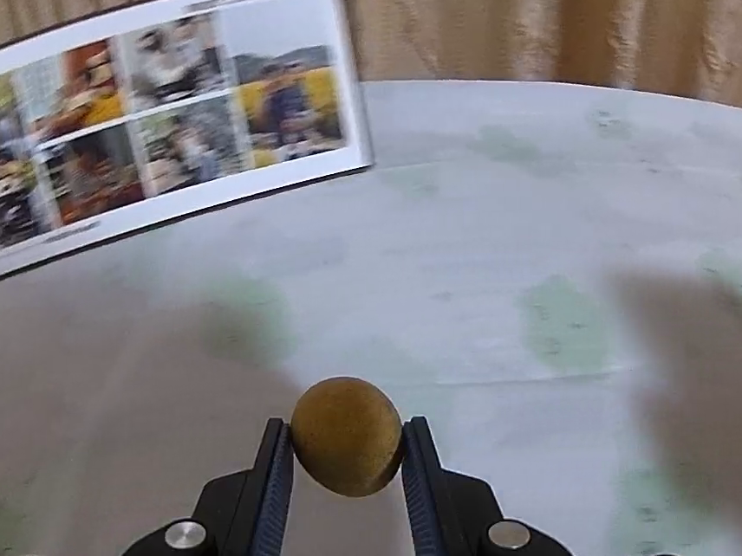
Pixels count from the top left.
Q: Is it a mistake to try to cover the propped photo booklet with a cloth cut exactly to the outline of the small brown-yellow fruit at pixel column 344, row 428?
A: yes
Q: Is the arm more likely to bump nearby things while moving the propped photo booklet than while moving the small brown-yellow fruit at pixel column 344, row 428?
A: yes
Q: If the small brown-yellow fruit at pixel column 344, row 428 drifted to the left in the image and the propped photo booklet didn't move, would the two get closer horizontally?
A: yes
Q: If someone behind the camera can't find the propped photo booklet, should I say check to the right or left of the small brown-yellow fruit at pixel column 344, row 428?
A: left
